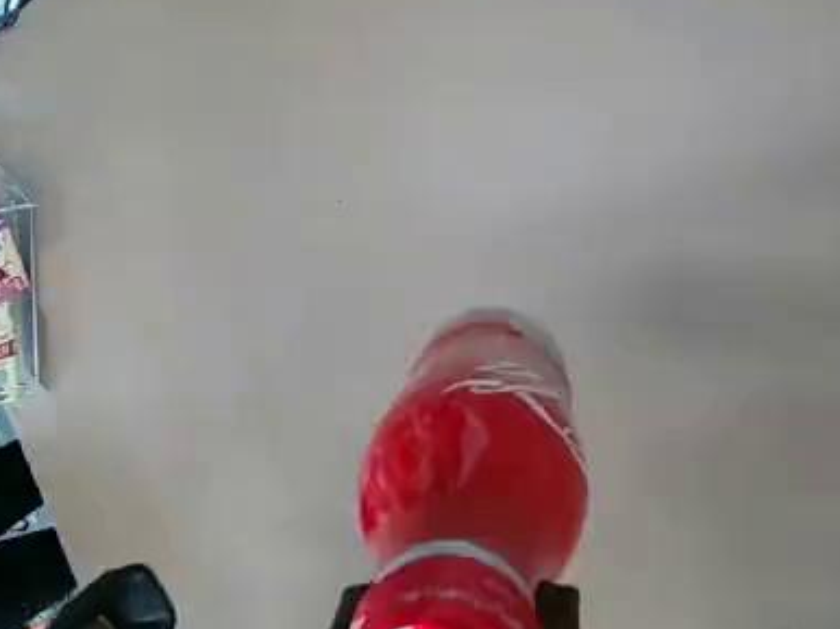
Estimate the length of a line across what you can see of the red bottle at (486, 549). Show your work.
Actual size ≈ 4.5 cm
Opposite edges: (363, 537), (569, 557)
Apparent size = √((569 − 363)² + (557 − 537)²) = 207 px
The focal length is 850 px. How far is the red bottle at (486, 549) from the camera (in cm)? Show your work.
Depth = focal length × actual size / apparent size = 850 × 4.5 / 207 = 18.5 cm
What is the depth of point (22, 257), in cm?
107.6
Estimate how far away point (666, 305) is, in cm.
51.2
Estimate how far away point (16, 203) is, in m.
1.03
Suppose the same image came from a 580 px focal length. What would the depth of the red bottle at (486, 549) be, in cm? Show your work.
Depth = focal length × actual size / apparent size = 580 × 4.5 / 207 = 12.6 cm
